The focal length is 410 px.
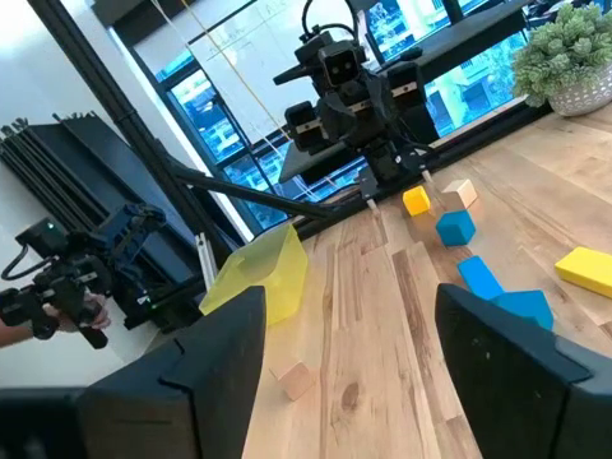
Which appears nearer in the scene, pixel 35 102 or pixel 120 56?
pixel 35 102

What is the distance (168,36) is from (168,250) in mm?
1765

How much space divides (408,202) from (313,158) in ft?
1.796

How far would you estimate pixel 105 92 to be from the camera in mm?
707

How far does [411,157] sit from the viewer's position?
0.720 metres

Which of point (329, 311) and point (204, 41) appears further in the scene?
point (204, 41)

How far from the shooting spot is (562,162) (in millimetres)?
506

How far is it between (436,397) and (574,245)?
0.635 feet

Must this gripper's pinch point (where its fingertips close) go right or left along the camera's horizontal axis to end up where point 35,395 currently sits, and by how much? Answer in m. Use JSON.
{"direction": "left", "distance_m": 0.037}

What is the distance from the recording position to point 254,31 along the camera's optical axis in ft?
10.637

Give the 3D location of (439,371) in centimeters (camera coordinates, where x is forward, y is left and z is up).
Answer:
(32.9, -10.7, -11.4)

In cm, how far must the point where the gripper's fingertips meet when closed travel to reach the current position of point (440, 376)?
25.4

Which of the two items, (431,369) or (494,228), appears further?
(494,228)

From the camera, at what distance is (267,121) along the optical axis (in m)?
3.484

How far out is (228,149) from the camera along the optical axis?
11.939ft

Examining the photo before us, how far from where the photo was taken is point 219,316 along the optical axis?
86 millimetres

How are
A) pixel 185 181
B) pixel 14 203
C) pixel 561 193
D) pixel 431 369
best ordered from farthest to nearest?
pixel 14 203 → pixel 185 181 → pixel 561 193 → pixel 431 369

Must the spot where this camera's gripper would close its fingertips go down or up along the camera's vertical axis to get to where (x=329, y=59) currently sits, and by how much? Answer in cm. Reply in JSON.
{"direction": "up", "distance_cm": 24.6}

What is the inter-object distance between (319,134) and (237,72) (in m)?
3.042

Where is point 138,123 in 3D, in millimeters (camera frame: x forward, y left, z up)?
(737, 295, 188)

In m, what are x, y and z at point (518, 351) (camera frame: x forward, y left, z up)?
(0.069, -0.036, -0.021)

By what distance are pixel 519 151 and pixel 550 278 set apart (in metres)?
0.321

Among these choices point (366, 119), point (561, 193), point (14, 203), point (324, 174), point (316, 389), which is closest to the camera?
point (316, 389)

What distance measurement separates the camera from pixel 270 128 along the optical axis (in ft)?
11.476

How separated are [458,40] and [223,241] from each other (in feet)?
2.527

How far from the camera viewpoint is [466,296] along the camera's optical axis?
0.312 ft

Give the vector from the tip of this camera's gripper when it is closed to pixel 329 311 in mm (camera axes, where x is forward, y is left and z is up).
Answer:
(397, -16, -81)
